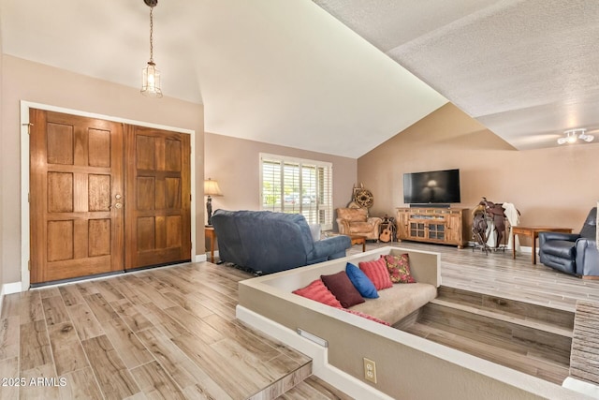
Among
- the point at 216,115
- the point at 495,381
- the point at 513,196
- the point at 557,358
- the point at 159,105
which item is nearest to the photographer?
the point at 495,381

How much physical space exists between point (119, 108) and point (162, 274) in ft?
7.47

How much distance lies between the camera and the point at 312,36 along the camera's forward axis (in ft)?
12.6

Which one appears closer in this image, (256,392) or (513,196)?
(256,392)

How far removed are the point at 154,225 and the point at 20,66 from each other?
7.44 feet

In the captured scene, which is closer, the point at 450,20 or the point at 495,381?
the point at 495,381

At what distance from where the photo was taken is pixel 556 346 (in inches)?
104

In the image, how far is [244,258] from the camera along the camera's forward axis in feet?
12.8

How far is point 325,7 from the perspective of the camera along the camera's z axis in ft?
4.73

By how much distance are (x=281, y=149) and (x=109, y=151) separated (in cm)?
359

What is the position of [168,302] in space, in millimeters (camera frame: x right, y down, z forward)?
(-1277, 998, 2707)

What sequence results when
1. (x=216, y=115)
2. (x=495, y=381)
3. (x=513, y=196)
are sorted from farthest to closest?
(x=513, y=196)
(x=216, y=115)
(x=495, y=381)

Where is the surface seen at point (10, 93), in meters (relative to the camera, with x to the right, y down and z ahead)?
(-3.10, -1.15, 2.97)

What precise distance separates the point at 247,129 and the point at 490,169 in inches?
211

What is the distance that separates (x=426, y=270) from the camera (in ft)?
11.8

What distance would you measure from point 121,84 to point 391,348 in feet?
14.1

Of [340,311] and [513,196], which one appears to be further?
[513,196]

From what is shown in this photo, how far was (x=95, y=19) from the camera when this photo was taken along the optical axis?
2.86 meters

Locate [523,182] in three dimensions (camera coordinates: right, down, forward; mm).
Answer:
(4648, -369, 5738)

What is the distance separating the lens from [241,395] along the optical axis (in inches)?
56.5

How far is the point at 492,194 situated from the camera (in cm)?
614

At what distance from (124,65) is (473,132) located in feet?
22.4

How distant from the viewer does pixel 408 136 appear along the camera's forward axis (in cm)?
747
